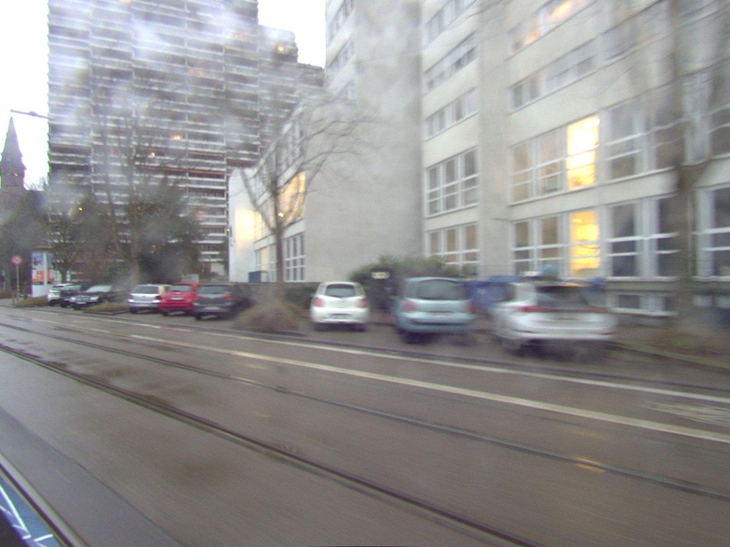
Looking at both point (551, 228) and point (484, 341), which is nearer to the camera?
point (484, 341)

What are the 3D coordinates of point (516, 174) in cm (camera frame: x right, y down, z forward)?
(752, -477, 2253)

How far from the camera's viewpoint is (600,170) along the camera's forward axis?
18.0 metres

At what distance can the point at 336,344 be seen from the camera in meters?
11.0

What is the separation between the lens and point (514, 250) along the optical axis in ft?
74.6

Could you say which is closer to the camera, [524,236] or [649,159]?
[649,159]

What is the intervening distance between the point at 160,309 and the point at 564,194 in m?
18.5

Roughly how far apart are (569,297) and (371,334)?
663cm

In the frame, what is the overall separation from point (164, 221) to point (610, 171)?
1106 inches

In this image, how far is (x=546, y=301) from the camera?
8290mm

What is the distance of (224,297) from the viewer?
17652mm

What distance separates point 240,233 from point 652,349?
126 ft

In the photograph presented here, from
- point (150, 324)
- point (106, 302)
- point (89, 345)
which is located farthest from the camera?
point (106, 302)

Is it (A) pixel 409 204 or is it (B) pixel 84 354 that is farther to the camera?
(A) pixel 409 204

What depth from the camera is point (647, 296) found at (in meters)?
16.5

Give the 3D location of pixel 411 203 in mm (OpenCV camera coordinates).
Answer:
(2979, -4346, 28978)

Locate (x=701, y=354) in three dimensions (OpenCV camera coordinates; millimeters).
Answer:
(6089, 1425, 8199)

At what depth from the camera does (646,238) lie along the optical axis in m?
16.3

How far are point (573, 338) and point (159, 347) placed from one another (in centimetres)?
891

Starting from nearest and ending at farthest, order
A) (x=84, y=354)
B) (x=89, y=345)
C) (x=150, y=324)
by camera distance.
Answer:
(x=84, y=354), (x=89, y=345), (x=150, y=324)

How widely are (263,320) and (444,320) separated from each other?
588 centimetres

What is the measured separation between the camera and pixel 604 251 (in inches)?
704

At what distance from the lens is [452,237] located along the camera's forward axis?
30130mm
